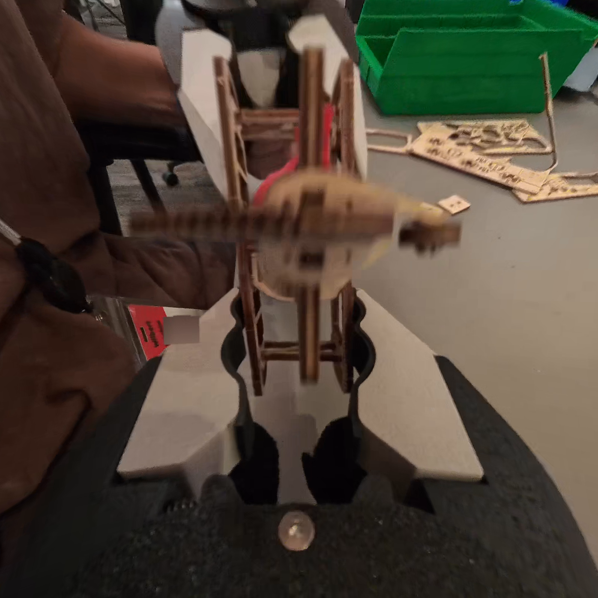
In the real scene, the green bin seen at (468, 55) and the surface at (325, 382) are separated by 49.5 cm, point to point.
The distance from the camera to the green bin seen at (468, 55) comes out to 43.9 cm.
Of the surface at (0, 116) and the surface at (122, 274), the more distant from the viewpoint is the surface at (122, 274).
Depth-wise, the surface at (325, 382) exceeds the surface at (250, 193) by 8.7 cm.
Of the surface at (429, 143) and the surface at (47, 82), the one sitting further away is the surface at (429, 143).
